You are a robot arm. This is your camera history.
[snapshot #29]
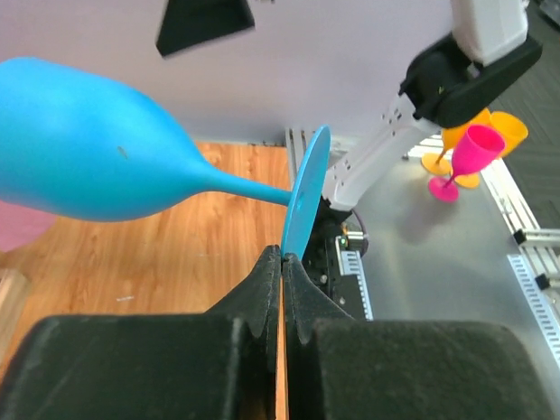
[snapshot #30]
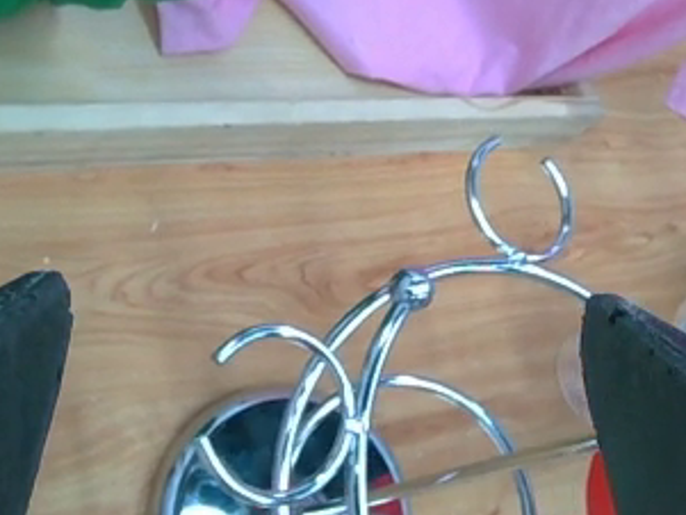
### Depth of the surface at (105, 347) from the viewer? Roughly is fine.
The surface at (105, 347) sits 0.47 metres from the camera.

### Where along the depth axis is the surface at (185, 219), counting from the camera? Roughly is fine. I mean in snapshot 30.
Looking through the camera, the surface at (185, 219) is about 0.52 metres away.

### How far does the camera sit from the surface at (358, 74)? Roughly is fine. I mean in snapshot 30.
Along the camera's viewing axis, the surface at (358, 74) is 0.59 metres out.

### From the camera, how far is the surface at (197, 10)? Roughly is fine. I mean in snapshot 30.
Looking through the camera, the surface at (197, 10) is about 0.53 metres away.

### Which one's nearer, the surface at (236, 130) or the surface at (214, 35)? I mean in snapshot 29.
In the depth comparison of the surface at (236, 130) and the surface at (214, 35), the closer one is the surface at (214, 35).

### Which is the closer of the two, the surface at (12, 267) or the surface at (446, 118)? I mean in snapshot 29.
Of the surface at (12, 267) and the surface at (446, 118), the lower depth value goes to the surface at (446, 118).

